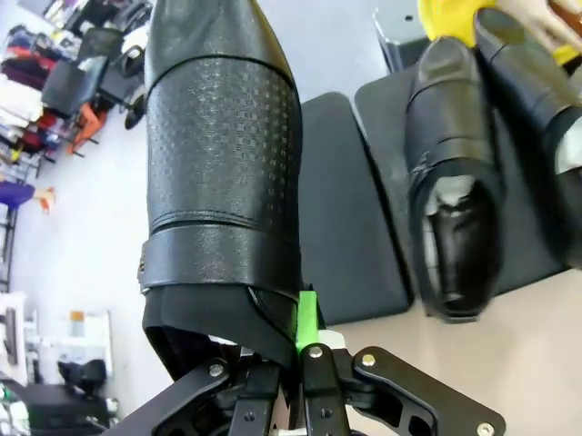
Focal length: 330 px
Query: is the matte-black stand at (x=349, y=219) more distant from the lens than the glossy black shoe at (x=222, y=163)
[A] Yes [B] No
Result: A
Query: Please tell me the depth of the surface at (x=114, y=160) as seen from the camera.
[A] 260 centimeters [B] 168 centimeters [C] 401 centimeters [D] 109 centimeters
Result: A
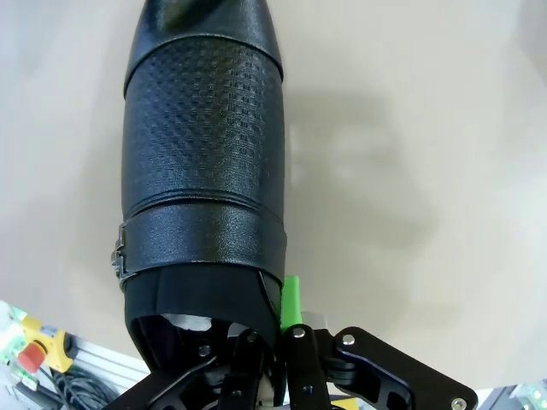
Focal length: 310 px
Query: is the surface at (x=502, y=235) more distant from the lens than the surface at (x=127, y=320)
[A] Yes [B] No
Result: A
Query: Please tell me the depth of the surface at (x=49, y=382) as seen from the camera.
[A] 38 centimeters [B] 71 centimeters
Result: A
